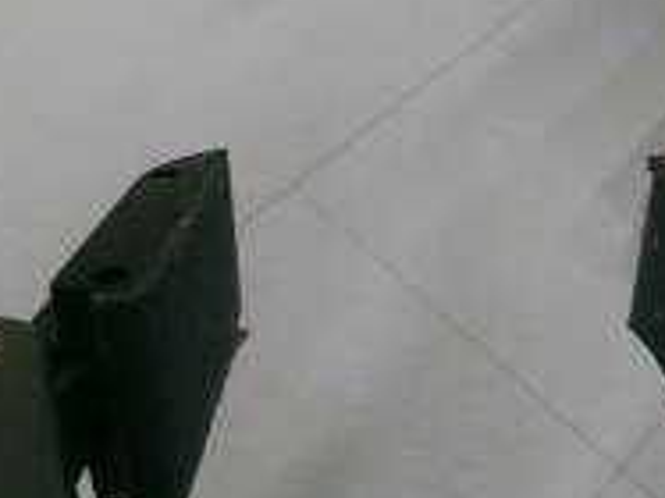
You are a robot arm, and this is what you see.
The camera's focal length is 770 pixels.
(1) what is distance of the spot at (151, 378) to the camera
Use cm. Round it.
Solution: 8 centimeters
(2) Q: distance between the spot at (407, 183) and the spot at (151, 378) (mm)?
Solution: 104 millimeters
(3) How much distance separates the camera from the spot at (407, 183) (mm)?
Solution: 175 millimeters
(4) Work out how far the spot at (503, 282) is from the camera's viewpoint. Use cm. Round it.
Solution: 16 centimeters
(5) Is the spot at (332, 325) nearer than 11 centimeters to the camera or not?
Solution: No
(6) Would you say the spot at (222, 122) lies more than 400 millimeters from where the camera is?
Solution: No
